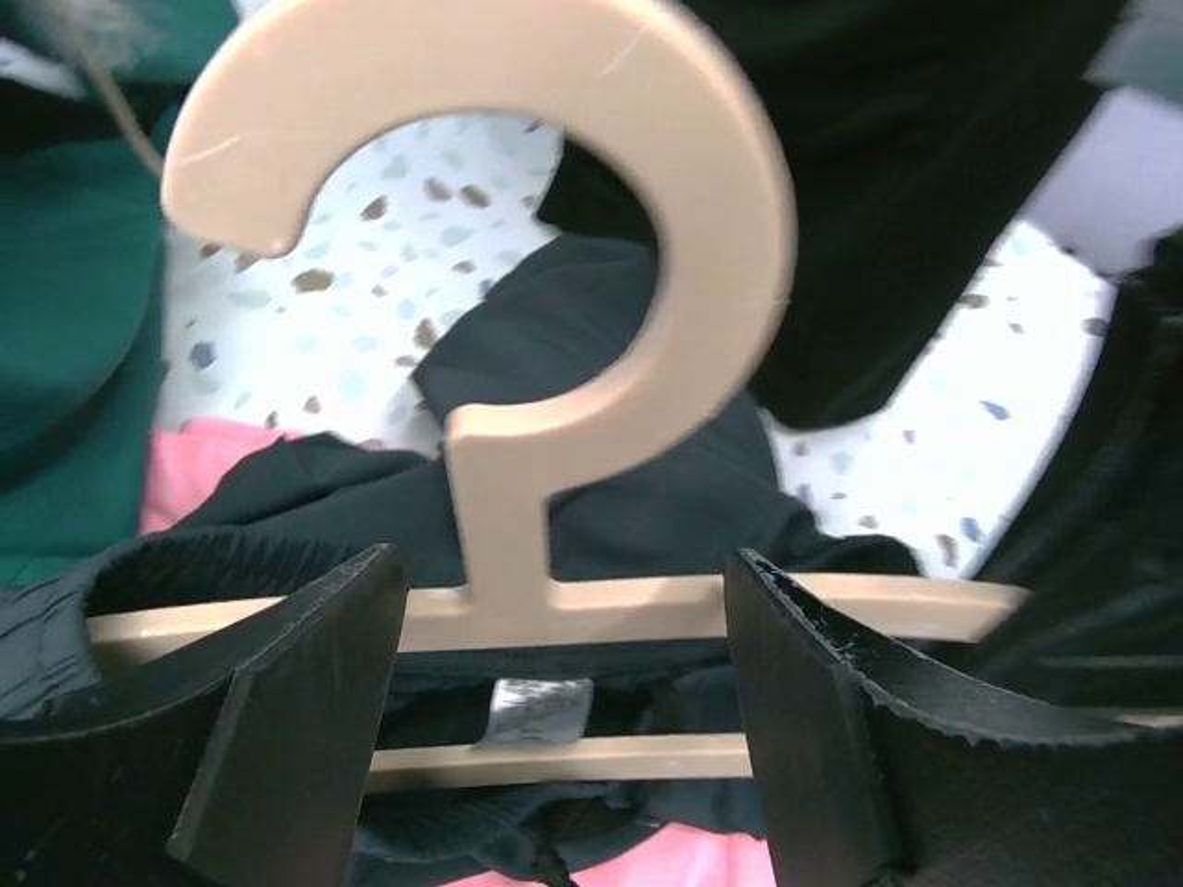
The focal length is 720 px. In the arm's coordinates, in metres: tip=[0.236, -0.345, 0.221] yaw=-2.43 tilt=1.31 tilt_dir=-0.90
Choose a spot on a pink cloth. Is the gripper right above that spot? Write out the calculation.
Pink cloth: pixel (679, 858)
Spot straight below the gripper: (563, 568)
Error right in the picture: about 0.075 m
Error up in the picture: about -0.063 m
Picture right, in the arm's axes = (cos(yaw), sin(yaw)) = (cos(-2.43), sin(-2.43)) = (-0.757, -0.653)
Picture up, in the arm's axes = (-sin(yaw), cos(yaw)) = (0.653, -0.757)
Move = error right * picture right + error up * picture up = 0.075 * (-0.757, -0.653) + (-0.063) * (0.653, -0.757) = (-0.098, -0.001) m
New position = tip + move = (0.236, -0.345) + (-0.098, -0.001) = (0.138, -0.346) m
Length of the move = sqrt((-0.098)^2 + (-0.001)^2) = 0.098 m
Lined up (within 0.02 m)? 0.098 >= 0.02, so no
